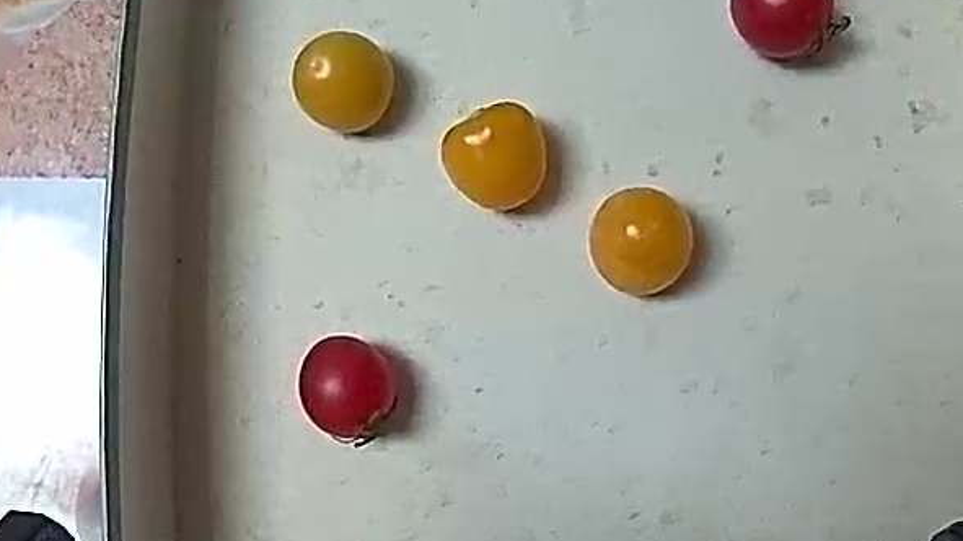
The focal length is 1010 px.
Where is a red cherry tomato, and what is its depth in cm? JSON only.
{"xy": [342, 380], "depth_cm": 20.0}
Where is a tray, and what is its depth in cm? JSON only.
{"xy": [624, 527], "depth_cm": 20.7}
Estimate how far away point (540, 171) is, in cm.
21.0
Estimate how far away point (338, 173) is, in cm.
22.4
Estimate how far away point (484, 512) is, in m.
0.209
